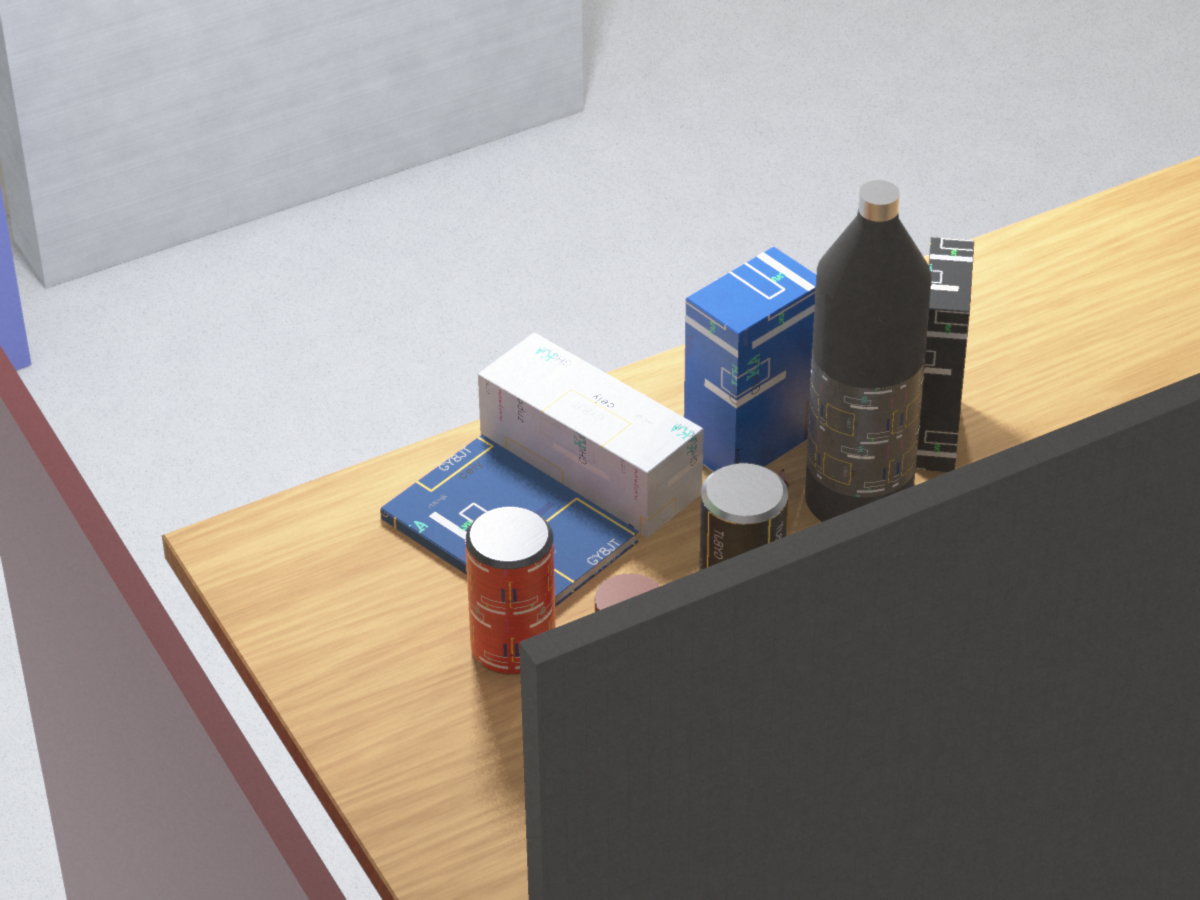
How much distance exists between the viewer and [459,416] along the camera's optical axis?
153.28 inches

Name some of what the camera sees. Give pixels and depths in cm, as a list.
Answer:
- box [945,352]: 244.5 cm
- can [508,584]: 229.5 cm

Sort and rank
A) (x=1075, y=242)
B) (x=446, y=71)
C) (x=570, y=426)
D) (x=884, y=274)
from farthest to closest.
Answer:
(x=446, y=71) > (x=1075, y=242) > (x=570, y=426) > (x=884, y=274)

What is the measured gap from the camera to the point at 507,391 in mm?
2500

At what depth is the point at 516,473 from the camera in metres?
2.516

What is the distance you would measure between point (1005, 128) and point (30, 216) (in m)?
1.356

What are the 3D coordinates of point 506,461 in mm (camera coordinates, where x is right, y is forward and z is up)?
(-77, 2526, -9)

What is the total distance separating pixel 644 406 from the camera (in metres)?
2.484

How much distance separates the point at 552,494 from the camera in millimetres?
2497

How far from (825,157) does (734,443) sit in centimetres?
185.5

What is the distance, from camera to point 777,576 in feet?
5.804

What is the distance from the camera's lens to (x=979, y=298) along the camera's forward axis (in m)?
2.695

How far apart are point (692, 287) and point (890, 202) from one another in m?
1.790

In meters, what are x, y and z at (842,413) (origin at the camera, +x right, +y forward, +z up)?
(0.189, 2.398, 0.028)

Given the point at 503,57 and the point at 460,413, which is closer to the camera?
the point at 460,413

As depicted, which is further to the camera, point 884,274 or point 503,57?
point 503,57

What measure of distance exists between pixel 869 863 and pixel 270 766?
1.561m

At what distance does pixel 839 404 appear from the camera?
2.394m
